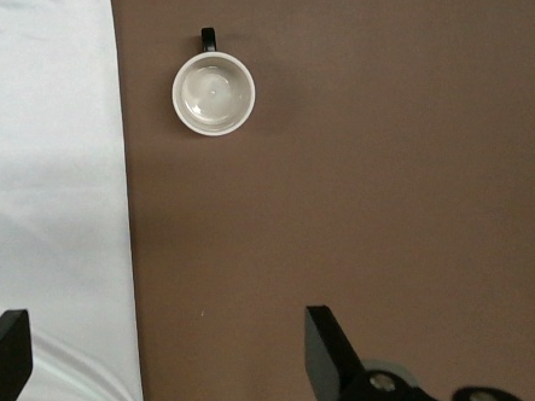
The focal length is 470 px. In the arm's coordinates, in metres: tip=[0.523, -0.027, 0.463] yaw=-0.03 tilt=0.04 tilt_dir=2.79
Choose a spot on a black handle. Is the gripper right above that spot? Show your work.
Black handle: pixel (209, 34)
Going straight down, the gripper lands at: (200, 152)
Offset right in the image ≈ 0.015 m
Offset up in the image ≈ 0.149 m
Image right, in the arm's axes = (cos(yaw), sin(yaw)) = (cos(-0.03), sin(-0.03)) = (1.000, -0.030)
Image up, in the arm's axes = (-sin(yaw), cos(yaw)) = (0.030, 1.000)
Move = offset right × image right + offset up × image up = 0.015 × (1.000, -0.030) + 0.149 × (0.030, 1.000) = (0.019, 0.149) m
Goal = tip + move = (0.523, -0.027) + (0.019, 0.149) = (0.542, 0.122) m
Length of the move = √(0.019² + 0.149²) = 0.150 m
Lined up (within 0.02 m)? 0.150 ≥ 0.02, so no
